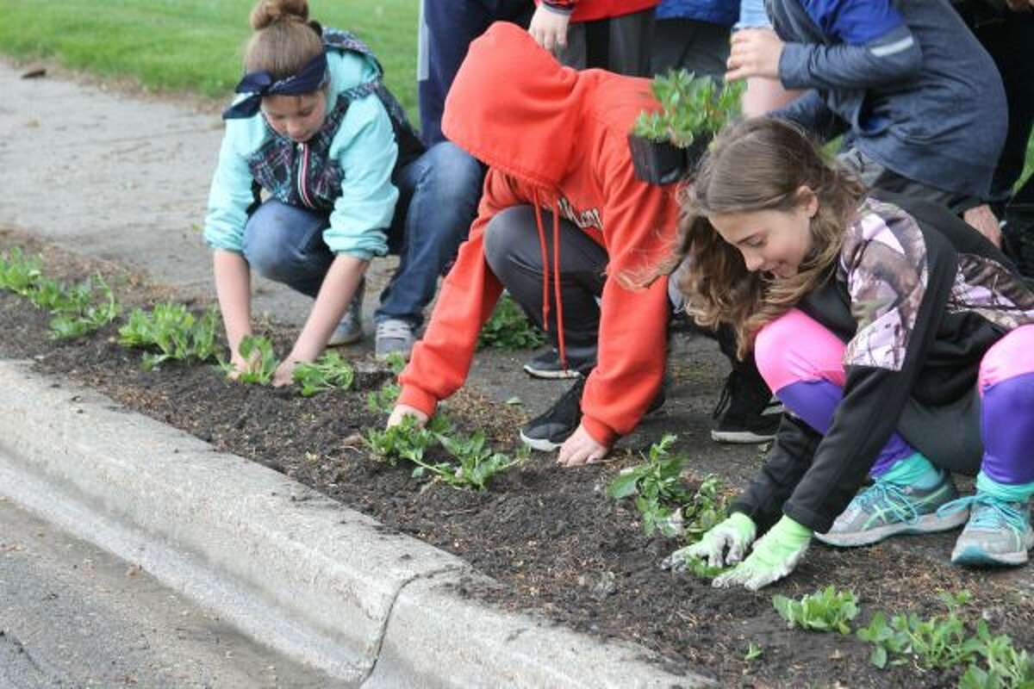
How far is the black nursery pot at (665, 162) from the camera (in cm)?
641.9
